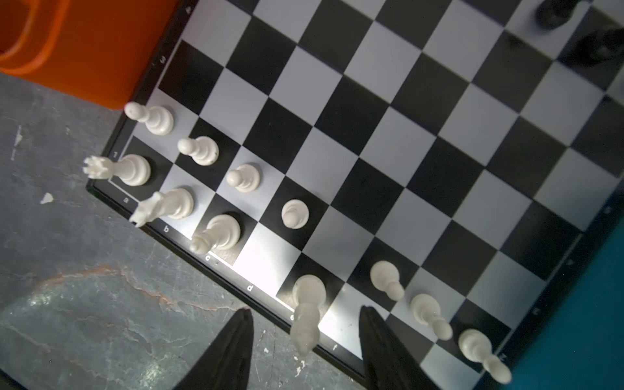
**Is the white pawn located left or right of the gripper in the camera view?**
Left

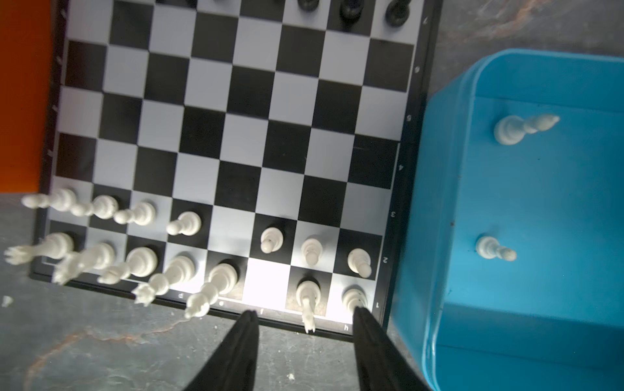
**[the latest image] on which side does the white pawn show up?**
Right

